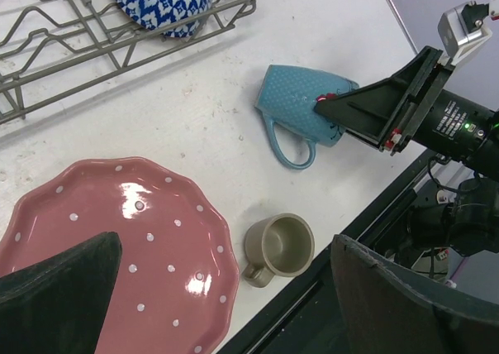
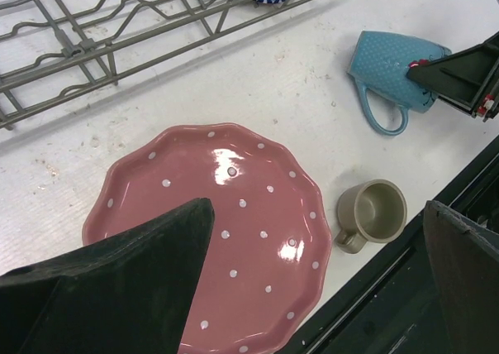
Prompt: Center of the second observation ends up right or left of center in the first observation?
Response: Left.

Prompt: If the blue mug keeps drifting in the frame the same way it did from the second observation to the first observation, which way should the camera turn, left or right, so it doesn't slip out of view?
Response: Left.

